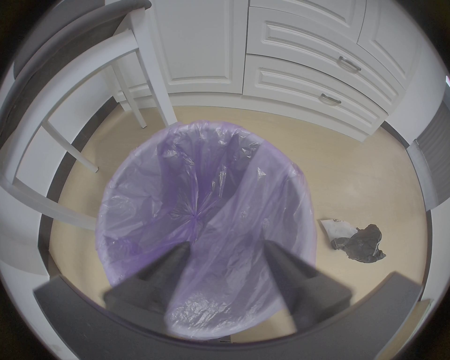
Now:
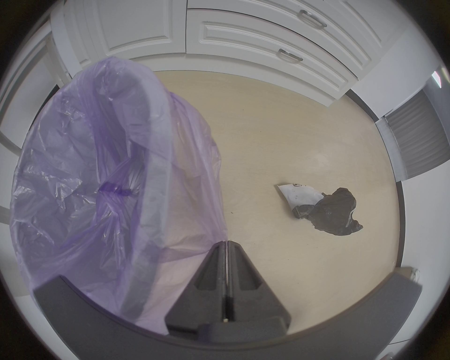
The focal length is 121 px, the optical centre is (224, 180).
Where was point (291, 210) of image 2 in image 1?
[329, 242]
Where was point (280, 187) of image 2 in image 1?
[322, 221]
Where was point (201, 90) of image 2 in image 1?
[256, 130]
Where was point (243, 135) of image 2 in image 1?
hidden
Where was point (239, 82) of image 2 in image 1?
[286, 122]
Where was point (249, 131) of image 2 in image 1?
hidden
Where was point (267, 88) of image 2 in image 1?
[309, 128]
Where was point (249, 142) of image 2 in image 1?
hidden
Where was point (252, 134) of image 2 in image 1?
hidden
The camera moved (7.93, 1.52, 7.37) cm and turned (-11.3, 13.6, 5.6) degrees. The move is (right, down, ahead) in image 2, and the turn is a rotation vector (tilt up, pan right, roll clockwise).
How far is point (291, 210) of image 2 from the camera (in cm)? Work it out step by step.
Same point in image 1: (329, 242)
Lens distortion: too large to triangulate
Depth ≈ 30.9 cm
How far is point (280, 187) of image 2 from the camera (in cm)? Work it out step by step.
Same point in image 1: (322, 221)
Lens distortion: too large to triangulate
Depth ≈ 30.5 cm
